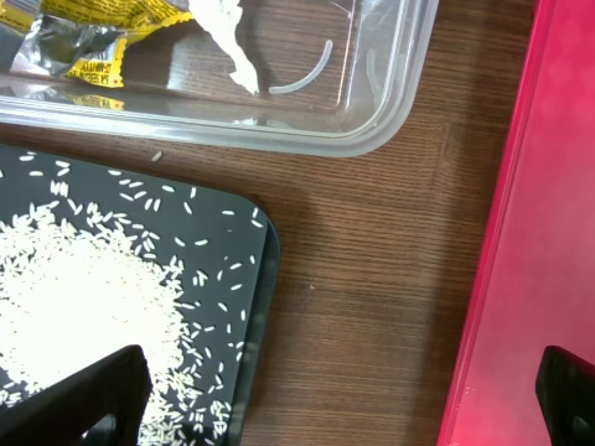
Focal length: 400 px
Q: does the gripper need to shift right to line up with the white tissue
A) Yes
B) No
A: B
Q: Measure how far the black tray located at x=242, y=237 is from the gripper's fingertips.
A) 2.4in
B) 5.2in
C) 25.1in
D) 11.5in
A: B
Q: Forward gap along the gripper's pointing direction between gripper tips and the white tissue?
A) 9.2in
B) 5.2in
C) 2.9in
A: B
